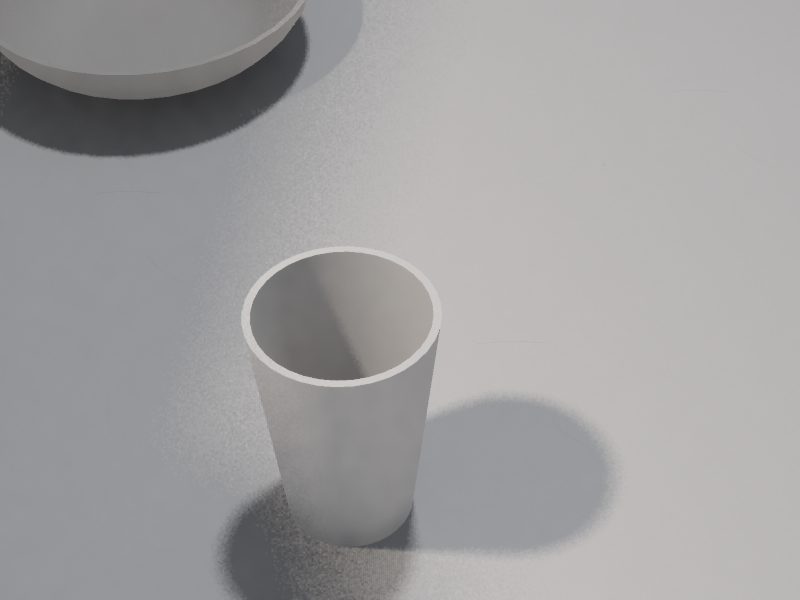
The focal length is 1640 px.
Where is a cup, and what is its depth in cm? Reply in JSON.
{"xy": [345, 424], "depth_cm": 57.8}
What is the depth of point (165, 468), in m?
0.67
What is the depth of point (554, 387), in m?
0.70
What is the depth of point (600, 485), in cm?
66.2
